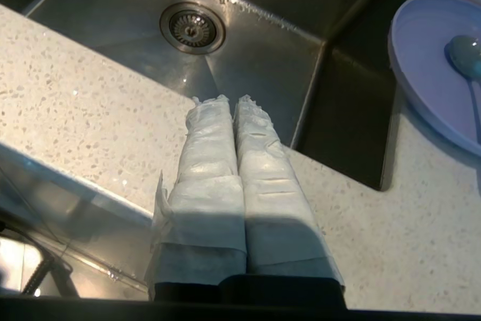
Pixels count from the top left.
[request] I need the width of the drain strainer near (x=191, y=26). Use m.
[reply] 0.12 m
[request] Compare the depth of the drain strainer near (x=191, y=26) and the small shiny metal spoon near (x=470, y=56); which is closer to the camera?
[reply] The small shiny metal spoon
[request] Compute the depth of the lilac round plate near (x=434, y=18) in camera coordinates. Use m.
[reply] 0.39 m
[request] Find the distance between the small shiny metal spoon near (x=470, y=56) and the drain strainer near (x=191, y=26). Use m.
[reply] 0.41 m
